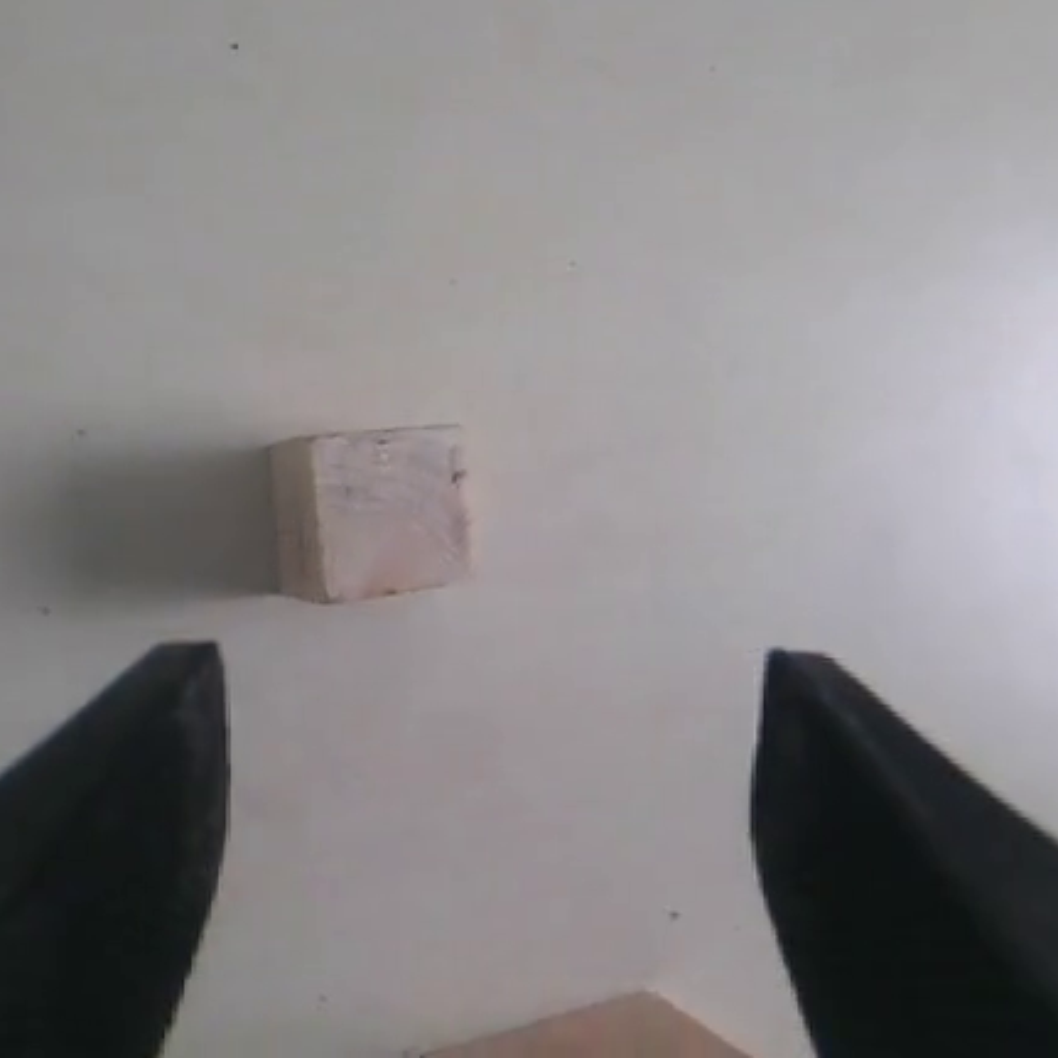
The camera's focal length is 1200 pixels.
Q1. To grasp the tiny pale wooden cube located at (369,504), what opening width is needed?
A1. 4.8 cm

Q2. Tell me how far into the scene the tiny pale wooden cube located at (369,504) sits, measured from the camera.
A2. 28.4 cm

